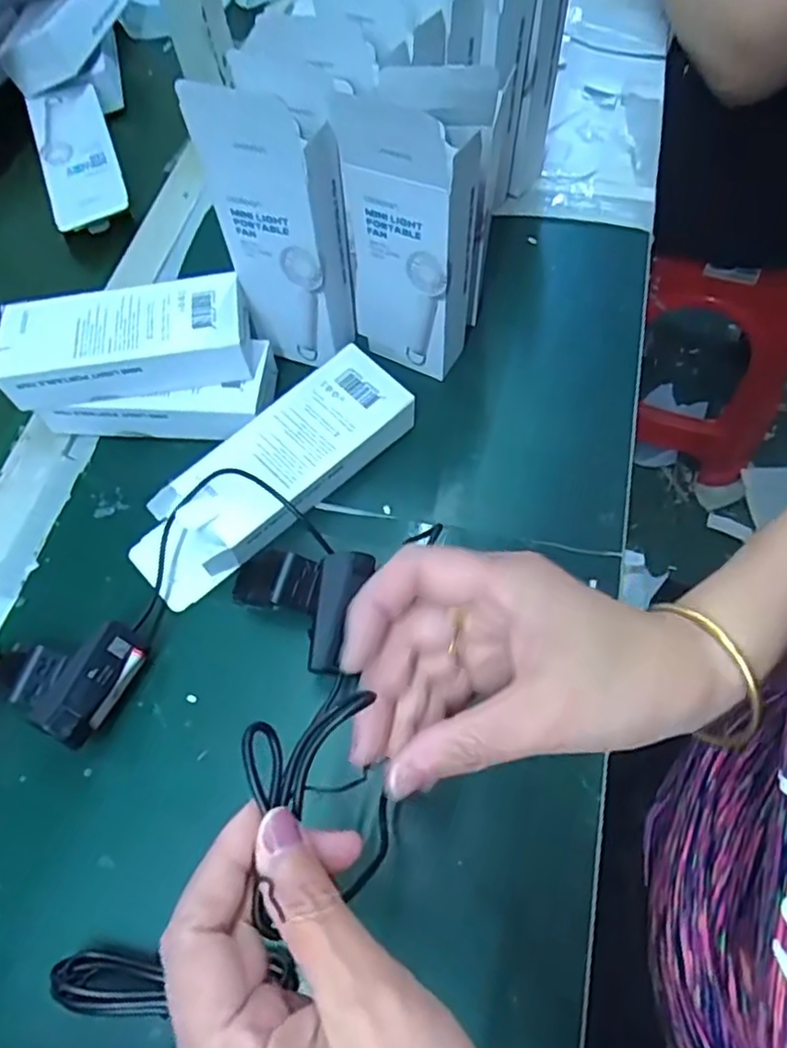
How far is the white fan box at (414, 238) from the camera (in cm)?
43.5
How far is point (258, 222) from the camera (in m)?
0.41
